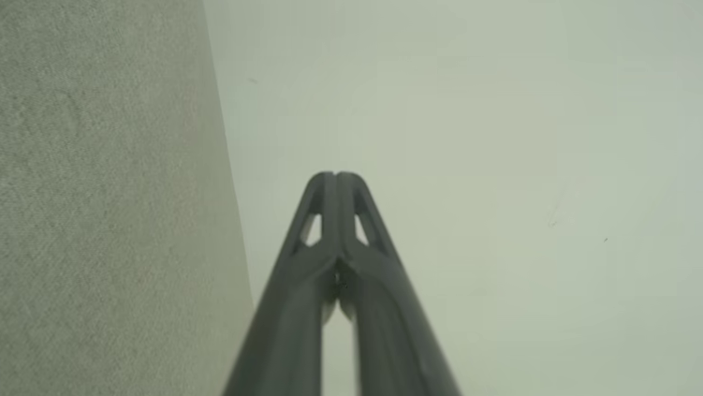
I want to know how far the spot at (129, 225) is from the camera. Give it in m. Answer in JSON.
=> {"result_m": 0.247}
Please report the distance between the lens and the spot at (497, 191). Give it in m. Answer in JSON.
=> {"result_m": 0.648}
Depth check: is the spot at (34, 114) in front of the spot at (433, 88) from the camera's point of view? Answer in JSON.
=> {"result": true}
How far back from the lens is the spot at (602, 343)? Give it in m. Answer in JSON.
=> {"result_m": 0.795}
